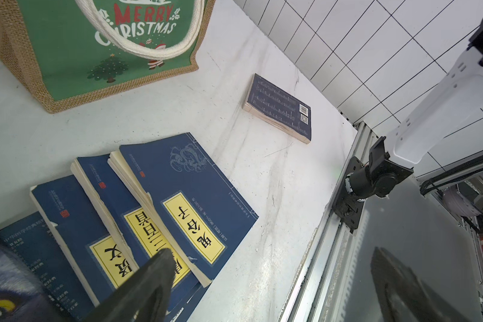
[request] Does the white handle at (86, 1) lie within pixel columns 0 to width / 2?
[reply] yes
[request] After the wrist spins the camera 360 degrees about its viewing axis, where does the white handle appear, right or left?
[reply] left
[request] In 'the navy book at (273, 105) is ___ the camera than the white handle', which phrase, farther from or closer to, would make the sentence wrong?
[reply] closer to
